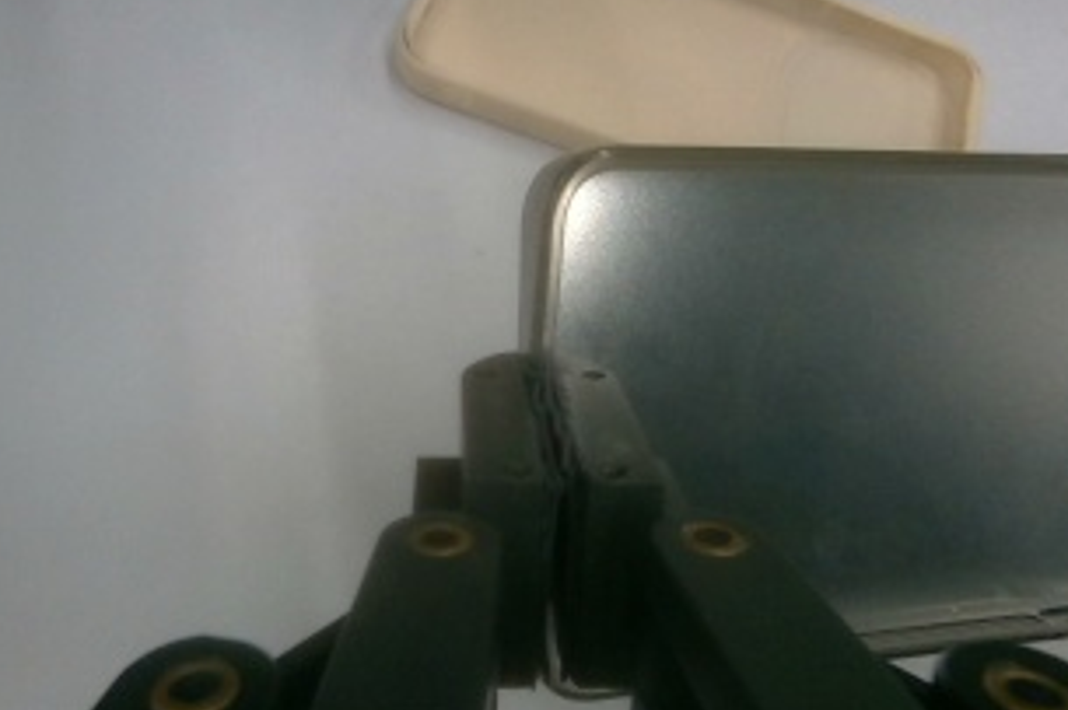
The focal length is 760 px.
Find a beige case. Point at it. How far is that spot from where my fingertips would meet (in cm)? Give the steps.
Where the fingertips would meet: at (521, 408), depth ≈ 11.2 cm
Beige case: at (600, 43), depth ≈ 22.9 cm
Forward = object depth - fingertip depth = 22.9 - 11.2 = 11.7 cm
Right of the fingertips ≈ 3.3 cm
Down from the fingertips ≈ -10.3 cm
Distance = √(forward² + right² + down²) = √(11.7² + 3.3² + (-10.3)²) = 15.9 cm
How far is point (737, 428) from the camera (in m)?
0.10
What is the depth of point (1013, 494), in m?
0.11
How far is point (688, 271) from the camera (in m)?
0.09
